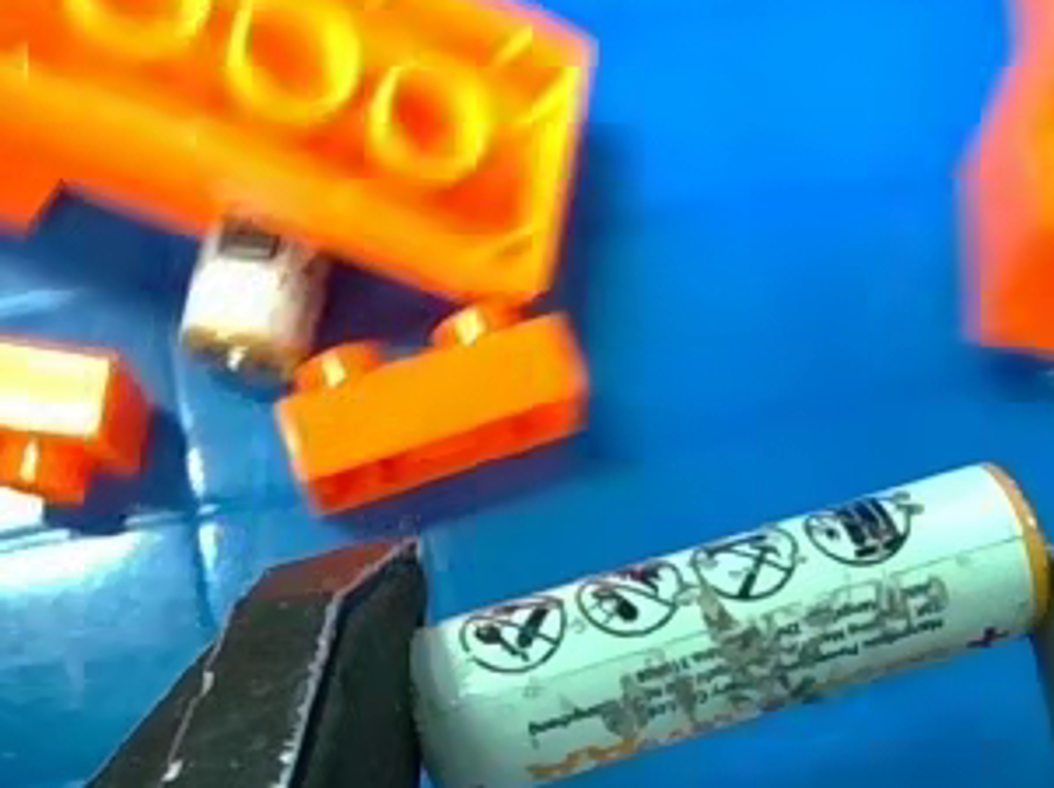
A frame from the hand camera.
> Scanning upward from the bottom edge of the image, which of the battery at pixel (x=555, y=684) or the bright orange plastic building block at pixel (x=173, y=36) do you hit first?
the battery
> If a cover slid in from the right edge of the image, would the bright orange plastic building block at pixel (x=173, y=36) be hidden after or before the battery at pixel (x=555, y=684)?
after
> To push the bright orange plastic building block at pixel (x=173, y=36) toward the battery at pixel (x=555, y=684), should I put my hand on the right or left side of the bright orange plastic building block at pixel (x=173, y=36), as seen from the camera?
left
